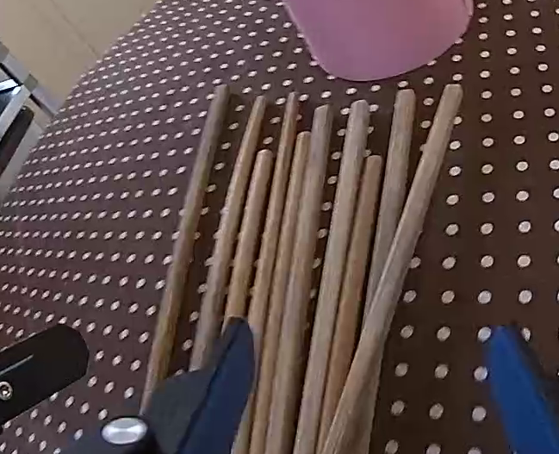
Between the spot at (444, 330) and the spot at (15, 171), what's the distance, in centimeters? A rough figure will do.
89 cm
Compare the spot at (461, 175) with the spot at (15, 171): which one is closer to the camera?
the spot at (461, 175)
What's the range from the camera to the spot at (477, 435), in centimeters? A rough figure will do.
13 cm
